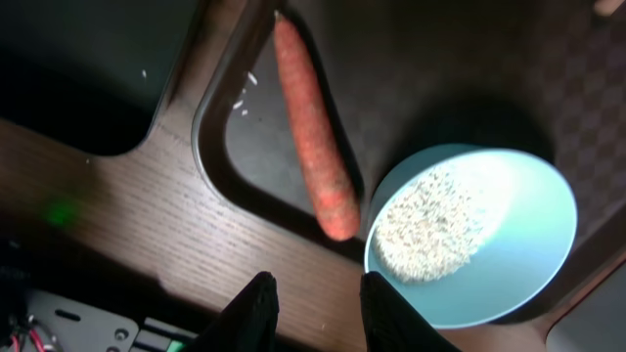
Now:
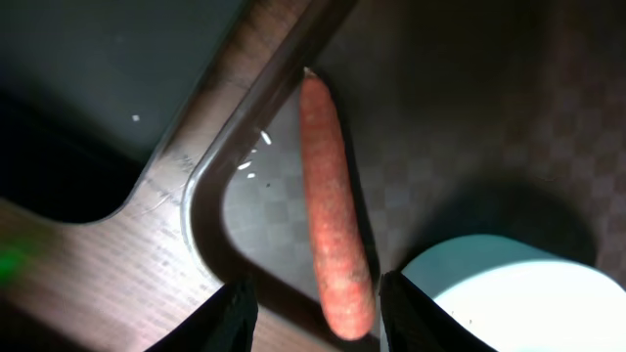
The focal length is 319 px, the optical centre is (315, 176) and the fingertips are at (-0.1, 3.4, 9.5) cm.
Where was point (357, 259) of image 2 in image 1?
[338, 170]
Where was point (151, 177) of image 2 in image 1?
[163, 123]
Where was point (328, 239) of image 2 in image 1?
[311, 156]
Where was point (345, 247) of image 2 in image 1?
[326, 160]
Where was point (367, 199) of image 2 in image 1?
[344, 123]
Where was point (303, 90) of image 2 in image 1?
[276, 31]
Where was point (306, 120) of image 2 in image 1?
[281, 57]
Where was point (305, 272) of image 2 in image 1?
[301, 192]
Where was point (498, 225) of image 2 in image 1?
[463, 134]
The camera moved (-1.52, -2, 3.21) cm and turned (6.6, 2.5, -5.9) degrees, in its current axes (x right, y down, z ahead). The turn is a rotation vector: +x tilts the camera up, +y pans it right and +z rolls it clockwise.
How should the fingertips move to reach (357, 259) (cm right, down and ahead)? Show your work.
In image 1: (338, 170)
Lens distortion: small
With the camera's turn undone = (338, 170) rotated by (-6.6, -2.5, 5.9) degrees = (323, 208)
Disparity in y = 208 − 259 = -51 px
Pixels from centre = 208 − 176 = 32 px
Depth = (focal length × move down − pixels from centre × move ahead) ÷ disparity = (319 × (-2) − 32 × 3.21) ÷ (-51) = (-638 − 102.72) ÷ (-51) = -740.72 ÷ (-51) = 14.5 cm
Right of the camera = (x − centre x) × depth ÷ focal length = (357 − 315) × 14.5 ÷ 319 = 1.9 cm
Down from the camera = (y − centre y) × depth ÷ focal length = (259 − 176) × 14.5 ÷ 319 = 3.8 cm
From the fingertips = (right, down, depth) − fingertips = (1.9, 3.8, 14.5) − (-0.1, 3.4, 9.5) = (2.0, 0.4, 5.0) cm
Is that point where the fingertips would close? no
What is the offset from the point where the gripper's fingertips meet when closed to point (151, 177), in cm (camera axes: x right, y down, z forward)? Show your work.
In image 1: (163, 123)
Lens distortion: small
With the camera's turn undone = (163, 123) rotated by (-6.6, -2.5, 5.9) degrees = (153, 143)
Disparity in y = 143 − 177 = -34 px
Pixels from centre = 143 − 176 = -33 px
Depth = (focal length × move down − pixels from centre × move ahead) ÷ disparity = (319 × (-2) − (-33) × 3.21) ÷ (-34) = (-638 − (-105.93)) ÷ (-34) = -532.07 ÷ (-34) = 15.6 cm
Right of the camera = (x − centre x) × depth ÷ focal length = (151 − 315) × 15.6 ÷ 319 = -8.0 cm
Down from the camera = (y − centre y) × depth ÷ focal length = (177 − 176) × 15.6 ÷ 319 = 0.0 cm
From the fingertips = (right, down, depth) − fingertips = (-8.0, 0.0, 15.6) − (-0.1, 3.4, 9.5) = (-7.9, -3.4, 6.1) cm
Is that point where the fingertips would close? no
